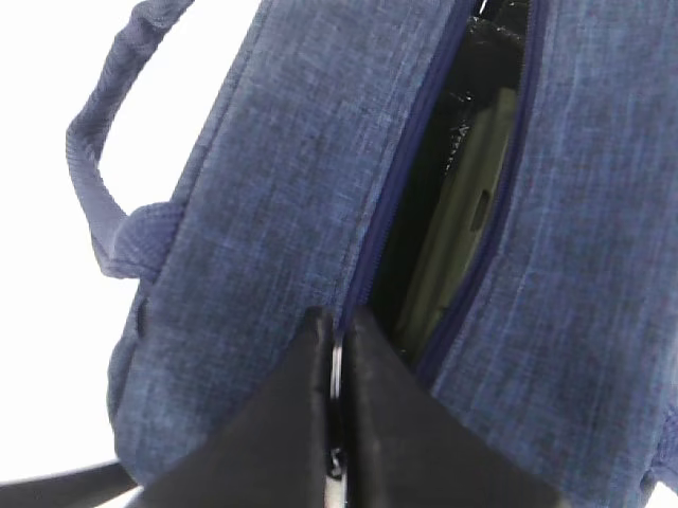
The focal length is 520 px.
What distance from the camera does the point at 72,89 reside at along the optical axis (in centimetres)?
42.4

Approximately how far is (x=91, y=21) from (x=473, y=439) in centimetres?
46.3

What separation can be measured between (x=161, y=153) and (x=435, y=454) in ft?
1.222

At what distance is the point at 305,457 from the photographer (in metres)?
0.065

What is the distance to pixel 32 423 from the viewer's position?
15.94 inches

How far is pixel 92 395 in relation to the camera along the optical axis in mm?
396

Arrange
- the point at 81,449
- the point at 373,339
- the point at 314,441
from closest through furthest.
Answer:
the point at 314,441
the point at 373,339
the point at 81,449

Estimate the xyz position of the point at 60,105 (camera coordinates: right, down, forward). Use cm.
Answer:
(-22.7, -10.6, 42.5)

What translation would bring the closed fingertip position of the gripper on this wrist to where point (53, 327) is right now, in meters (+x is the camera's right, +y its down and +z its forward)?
(-0.223, 0.046, 0.287)

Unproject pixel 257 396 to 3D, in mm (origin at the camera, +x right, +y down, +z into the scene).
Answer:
(-13, 25, 81)

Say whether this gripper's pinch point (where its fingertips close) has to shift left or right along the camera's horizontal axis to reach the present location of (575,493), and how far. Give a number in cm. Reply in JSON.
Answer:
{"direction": "right", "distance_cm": 4.7}

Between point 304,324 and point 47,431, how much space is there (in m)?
0.388

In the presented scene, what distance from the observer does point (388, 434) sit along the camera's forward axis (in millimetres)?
71

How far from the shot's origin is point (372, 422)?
0.244 feet

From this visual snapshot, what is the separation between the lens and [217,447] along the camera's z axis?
6.8 cm

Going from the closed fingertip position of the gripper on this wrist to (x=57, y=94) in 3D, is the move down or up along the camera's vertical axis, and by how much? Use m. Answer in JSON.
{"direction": "up", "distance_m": 0.140}

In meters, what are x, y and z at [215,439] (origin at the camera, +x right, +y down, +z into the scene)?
(-0.017, 0.027, 0.070)

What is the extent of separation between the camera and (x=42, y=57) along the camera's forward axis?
1.421ft

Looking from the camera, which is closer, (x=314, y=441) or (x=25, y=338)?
(x=314, y=441)

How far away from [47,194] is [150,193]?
0.313 ft

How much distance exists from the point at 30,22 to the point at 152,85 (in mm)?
137

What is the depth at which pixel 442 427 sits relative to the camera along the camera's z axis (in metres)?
0.073

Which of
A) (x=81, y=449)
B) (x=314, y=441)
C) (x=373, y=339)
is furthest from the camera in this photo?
(x=81, y=449)

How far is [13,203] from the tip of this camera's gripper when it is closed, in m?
0.408

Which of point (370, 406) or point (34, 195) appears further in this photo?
point (34, 195)

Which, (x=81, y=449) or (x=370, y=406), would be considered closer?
(x=370, y=406)

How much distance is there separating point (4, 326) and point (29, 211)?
0.308 feet
